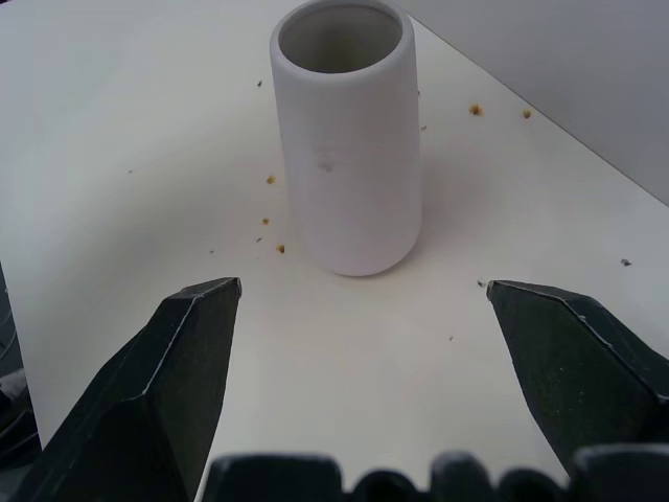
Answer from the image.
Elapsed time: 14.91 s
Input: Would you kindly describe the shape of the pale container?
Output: An upright, open-topped cylinder
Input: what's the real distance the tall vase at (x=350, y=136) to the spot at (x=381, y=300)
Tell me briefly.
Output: About 0.119 m.
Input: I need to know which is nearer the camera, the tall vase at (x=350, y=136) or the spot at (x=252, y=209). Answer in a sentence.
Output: I'd say the tall vase at (x=350, y=136).
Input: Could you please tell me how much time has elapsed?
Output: The elapsed time is 14.91 s.
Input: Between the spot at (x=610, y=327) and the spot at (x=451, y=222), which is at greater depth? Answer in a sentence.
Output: The spot at (x=451, y=222) is further away.
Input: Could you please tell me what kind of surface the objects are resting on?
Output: They are resting on a flat white surface with small crumbs or specks scattered on it.
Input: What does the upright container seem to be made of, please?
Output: It seems to be made of a smooth, matte material, possibly ceramic.
